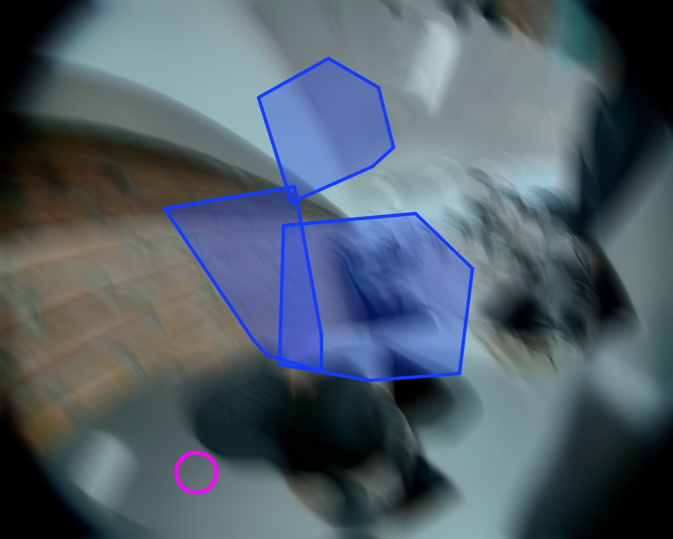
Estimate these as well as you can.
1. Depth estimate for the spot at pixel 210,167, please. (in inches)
12.0 inches
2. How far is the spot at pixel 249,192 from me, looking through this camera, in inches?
17.7 inches
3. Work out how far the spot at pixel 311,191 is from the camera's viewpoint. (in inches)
26.9 inches
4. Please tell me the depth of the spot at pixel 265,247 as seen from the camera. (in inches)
19.3 inches
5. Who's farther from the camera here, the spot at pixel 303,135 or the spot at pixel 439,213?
the spot at pixel 439,213
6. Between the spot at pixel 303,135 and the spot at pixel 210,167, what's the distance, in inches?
26.0 inches
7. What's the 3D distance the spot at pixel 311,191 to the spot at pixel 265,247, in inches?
14.7 inches
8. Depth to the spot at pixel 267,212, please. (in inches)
21.0 inches
